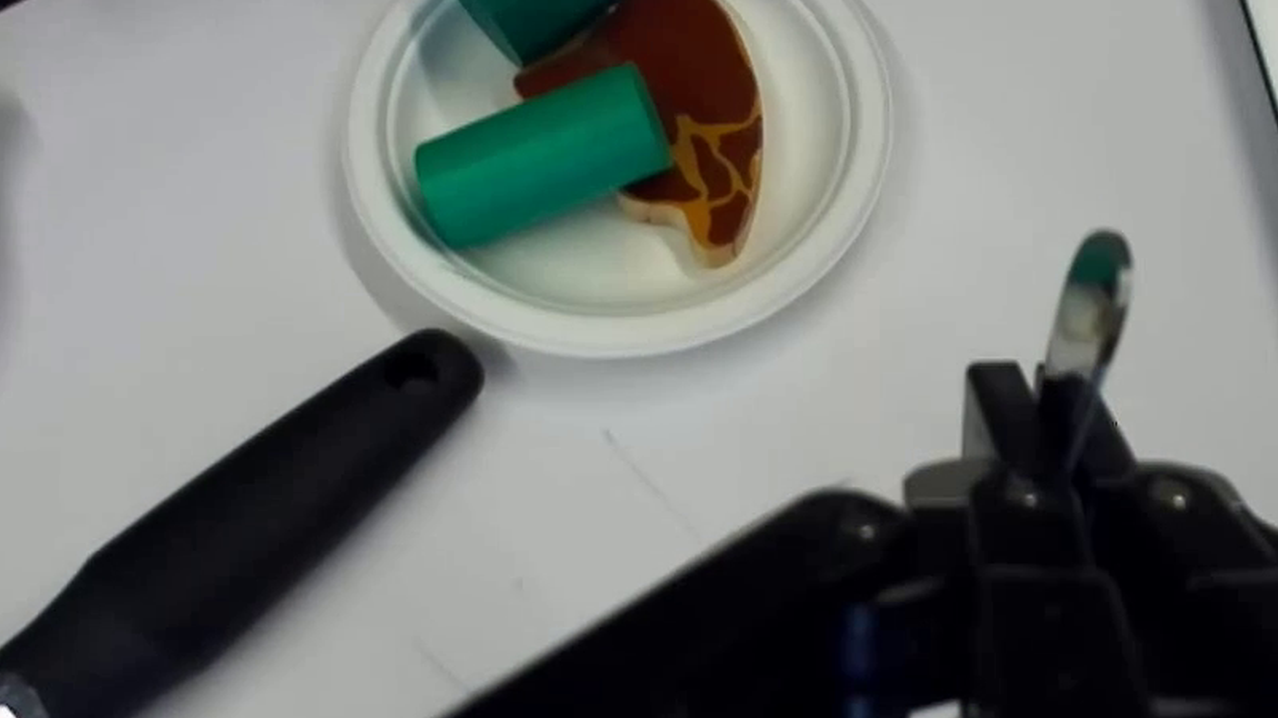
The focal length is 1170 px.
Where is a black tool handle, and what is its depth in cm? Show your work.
Pixel: (184, 581)
Opposite edges: (206, 471), (293, 583)
Apparent size = sqrt((293 - 206)^2 + (583 - 471)^2) = 142 px
Actual size: about 3.3 cm
Depth = focal length * actual size / apparent size = 1170 * 3.3 / 142 = 27.2 cm
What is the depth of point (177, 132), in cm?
33.3
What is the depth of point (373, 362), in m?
0.29
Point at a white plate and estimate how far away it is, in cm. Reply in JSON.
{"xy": [587, 287], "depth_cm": 31.7}
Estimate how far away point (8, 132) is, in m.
0.33
